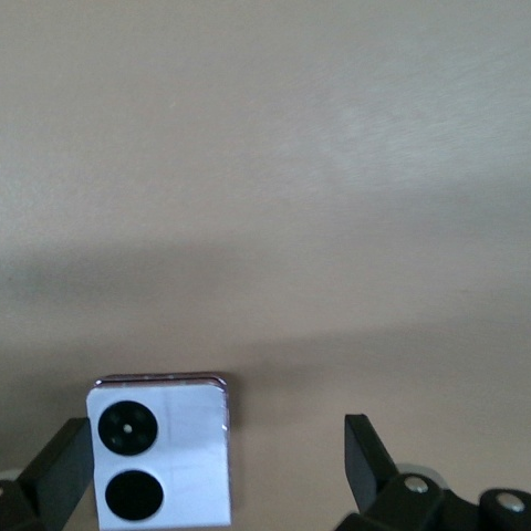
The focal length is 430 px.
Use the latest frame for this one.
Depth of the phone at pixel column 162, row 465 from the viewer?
The depth is 22.9 centimeters.
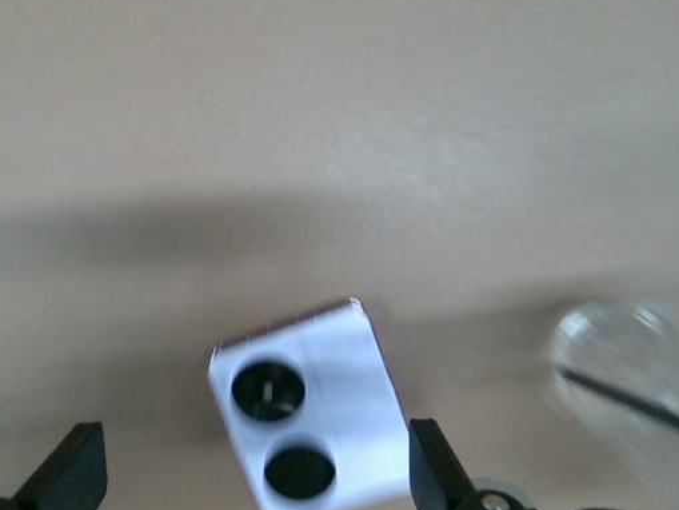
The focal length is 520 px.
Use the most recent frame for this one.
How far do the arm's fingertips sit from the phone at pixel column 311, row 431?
7.2 centimeters from the fingertips.
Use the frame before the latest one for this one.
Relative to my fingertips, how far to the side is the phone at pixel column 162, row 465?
Maybe 3.4 centimeters left.
